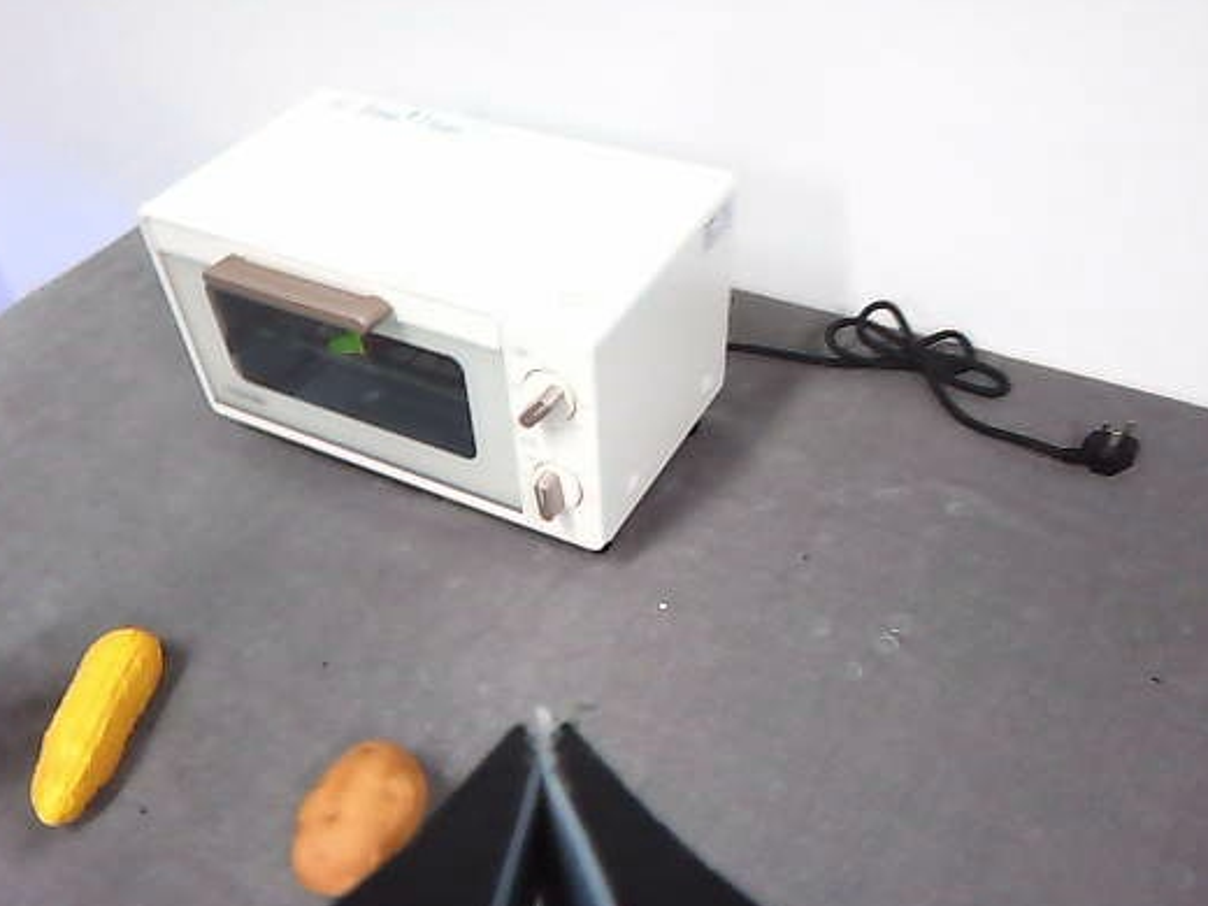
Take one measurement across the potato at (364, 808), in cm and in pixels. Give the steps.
Actual span ≈ 9.0 cm
Opposite edges: (295, 878), (417, 757)
Span in the image = √((417 − 295)² + (878 − 757)²) = 172 px
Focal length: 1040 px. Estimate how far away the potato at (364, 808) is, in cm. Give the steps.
Depth = focal length × actual span ÷ span in the image = 1040 × 9.0 ÷ 172 = 54.4 cm
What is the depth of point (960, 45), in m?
0.724
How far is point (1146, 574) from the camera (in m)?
0.703
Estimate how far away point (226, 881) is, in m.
0.596
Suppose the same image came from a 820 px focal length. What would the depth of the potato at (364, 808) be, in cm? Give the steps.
Depth = focal length × actual span ÷ span in the image = 820 × 9.0 ÷ 172 = 42.9 cm
